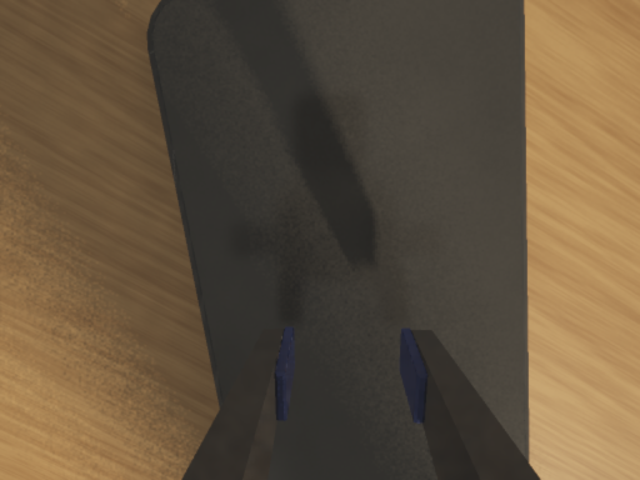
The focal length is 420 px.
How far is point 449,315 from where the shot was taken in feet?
0.324

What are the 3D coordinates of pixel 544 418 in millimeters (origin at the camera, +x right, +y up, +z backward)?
(60, -48, -114)

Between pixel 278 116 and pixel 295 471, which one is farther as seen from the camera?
pixel 295 471

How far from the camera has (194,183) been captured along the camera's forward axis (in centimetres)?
9.3

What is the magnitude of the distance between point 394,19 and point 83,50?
6.8cm

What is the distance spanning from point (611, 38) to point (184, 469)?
5.95 inches

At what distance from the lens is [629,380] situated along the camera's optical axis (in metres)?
0.111

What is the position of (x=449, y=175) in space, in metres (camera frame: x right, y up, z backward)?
(0.028, 0.014, -0.091)

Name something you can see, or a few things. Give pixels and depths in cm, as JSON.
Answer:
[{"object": "phone", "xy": [353, 206], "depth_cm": 9.3}]

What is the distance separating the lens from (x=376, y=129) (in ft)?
0.293

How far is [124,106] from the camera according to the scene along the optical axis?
0.097 meters

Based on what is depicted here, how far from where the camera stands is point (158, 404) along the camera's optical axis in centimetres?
11.5

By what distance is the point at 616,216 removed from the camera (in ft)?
0.331

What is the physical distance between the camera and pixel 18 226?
0.104 meters

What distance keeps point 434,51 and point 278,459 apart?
103 mm

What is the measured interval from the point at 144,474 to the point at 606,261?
0.136 metres
